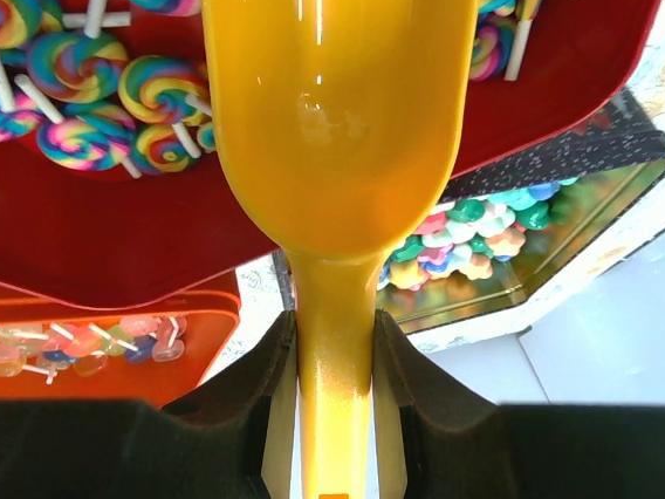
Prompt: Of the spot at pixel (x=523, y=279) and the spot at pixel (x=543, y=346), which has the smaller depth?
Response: the spot at pixel (x=523, y=279)

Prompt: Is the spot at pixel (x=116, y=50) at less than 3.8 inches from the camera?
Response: no

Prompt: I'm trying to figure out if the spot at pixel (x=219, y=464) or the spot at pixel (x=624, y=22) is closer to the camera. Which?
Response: the spot at pixel (x=219, y=464)

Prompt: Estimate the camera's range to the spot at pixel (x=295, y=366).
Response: 4.5 inches

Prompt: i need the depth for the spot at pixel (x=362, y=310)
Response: 4.9 inches

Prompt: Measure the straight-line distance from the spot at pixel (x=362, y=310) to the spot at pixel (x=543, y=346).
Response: 26.2 inches

